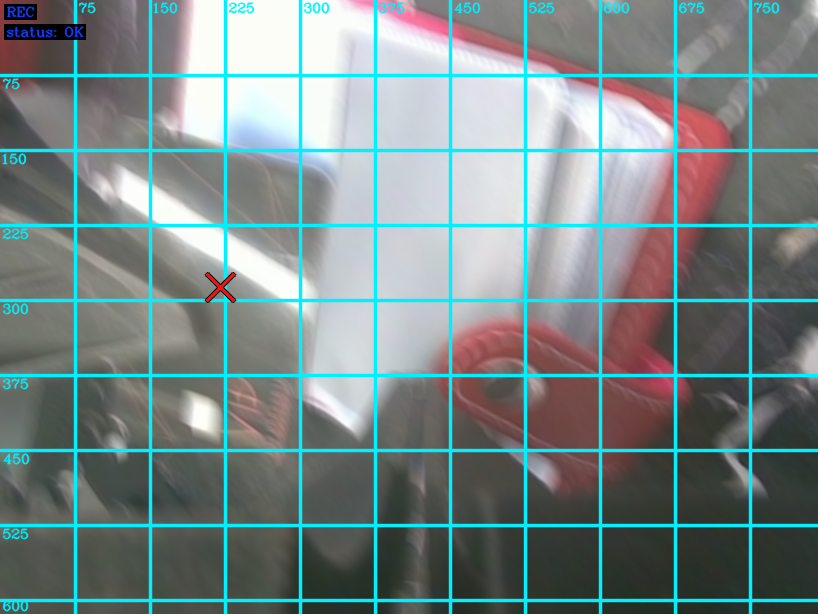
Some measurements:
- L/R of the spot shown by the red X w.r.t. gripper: Left.
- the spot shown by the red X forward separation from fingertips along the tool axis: 37 millimeters.
